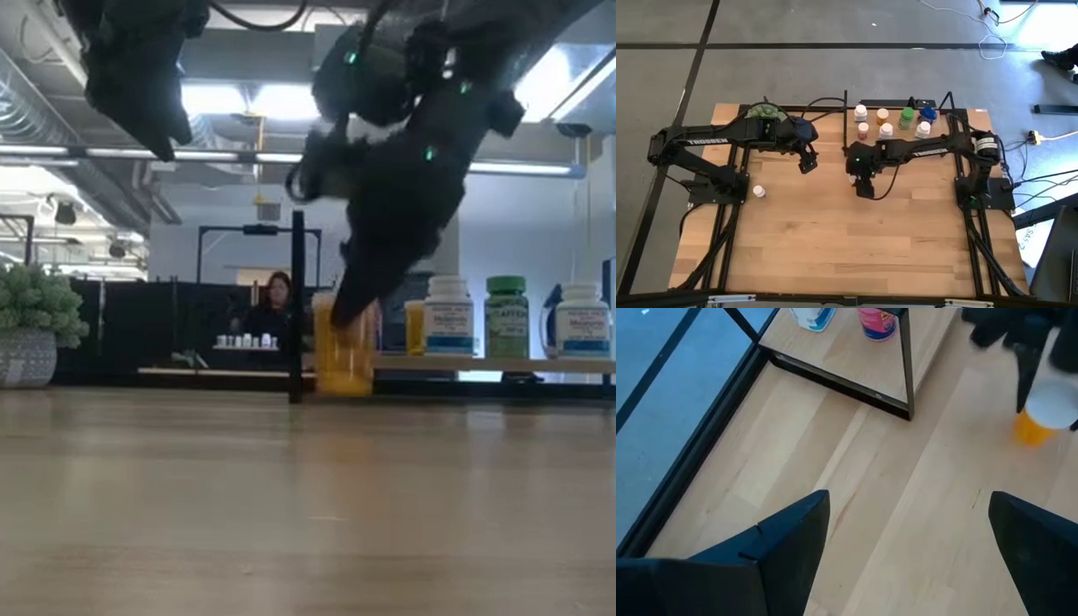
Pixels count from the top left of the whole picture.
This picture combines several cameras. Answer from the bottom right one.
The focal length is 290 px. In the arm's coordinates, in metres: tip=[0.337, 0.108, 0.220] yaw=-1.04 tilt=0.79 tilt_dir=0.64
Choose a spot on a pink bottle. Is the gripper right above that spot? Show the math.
Pink bottle: pixel (880, 319)
Where the gripper would land: (915, 561)
Offset right in the image ≈ -0.023 m
Offset up in the image ≈ 0.213 m
Image right, in the arm's axes = (cos(yaw), sin(yaw)) = (cos(-1.04), sin(-1.04)) = (0.506, -0.862)
Image up, in the arm's axes = (-sin(yaw), cos(yaw)) = (0.862, 0.506)
Move = offset right × image right + offset up × image up = -0.023 × (0.506, -0.862) + 0.213 × (0.862, 0.506) = (0.172, 0.128) m
Target = tip + move = (0.337, 0.108) + (0.172, 0.128) = (0.509, 0.236) m
Length of the move = √(0.172² + 0.128²) = 0.214 m
Lined up (within 0.02 m)? 0.214 ≥ 0.02, so no
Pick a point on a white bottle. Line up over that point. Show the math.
White bottle: pixel (811, 309)
Where the gripper would land: (915, 561)
Offset right in the image ≈ -0.095 m
Offset up in the image ≈ 0.238 m
Image right, in the arm's axes = (cos(yaw), sin(yaw)) = (cos(-1.04), sin(-1.04)) = (0.506, -0.862)
Image up, in the arm's axes = (-sin(yaw), cos(yaw)) = (0.862, 0.506)
Move = offset right × image right + offset up × image up = -0.095 × (0.506, -0.862) + 0.238 × (0.862, 0.506) = (0.157, 0.202) m
Target = tip + move = (0.337, 0.108) + (0.157, 0.202) = (0.494, 0.310) m
Length of the move = √(0.157² + 0.202²) = 0.256 m
Lined up before moving (within 0.02 m)? 0.256 ≥ 0.02, so no
